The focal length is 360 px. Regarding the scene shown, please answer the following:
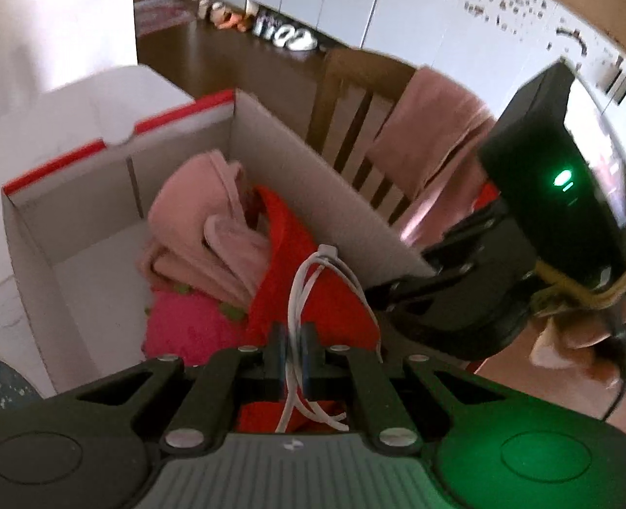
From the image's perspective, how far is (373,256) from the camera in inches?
9.78

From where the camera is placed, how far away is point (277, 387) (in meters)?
0.093

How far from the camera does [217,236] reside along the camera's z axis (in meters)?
0.194

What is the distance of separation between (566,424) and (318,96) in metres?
0.676

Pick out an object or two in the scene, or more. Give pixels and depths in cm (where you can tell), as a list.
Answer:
- open cardboard box (67, 231): 24.5 cm
- coiled white cable (295, 308)

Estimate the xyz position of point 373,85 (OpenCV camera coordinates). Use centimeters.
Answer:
(11.0, -29.4, 58.2)

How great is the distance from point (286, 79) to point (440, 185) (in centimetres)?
155.3

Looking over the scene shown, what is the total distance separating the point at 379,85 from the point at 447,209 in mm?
244

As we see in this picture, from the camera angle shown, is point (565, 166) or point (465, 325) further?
point (465, 325)

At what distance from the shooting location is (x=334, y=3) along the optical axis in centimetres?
166.8

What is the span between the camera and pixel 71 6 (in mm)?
733

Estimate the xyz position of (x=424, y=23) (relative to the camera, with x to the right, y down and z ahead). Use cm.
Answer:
(54.8, -109.5, 142.2)

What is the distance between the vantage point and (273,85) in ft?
5.772

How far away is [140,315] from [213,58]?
6.586ft

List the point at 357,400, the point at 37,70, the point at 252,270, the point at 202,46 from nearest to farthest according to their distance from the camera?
1. the point at 357,400
2. the point at 252,270
3. the point at 37,70
4. the point at 202,46

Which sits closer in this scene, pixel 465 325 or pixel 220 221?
pixel 465 325

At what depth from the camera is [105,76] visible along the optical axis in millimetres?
422

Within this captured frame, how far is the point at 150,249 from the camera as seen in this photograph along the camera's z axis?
228mm
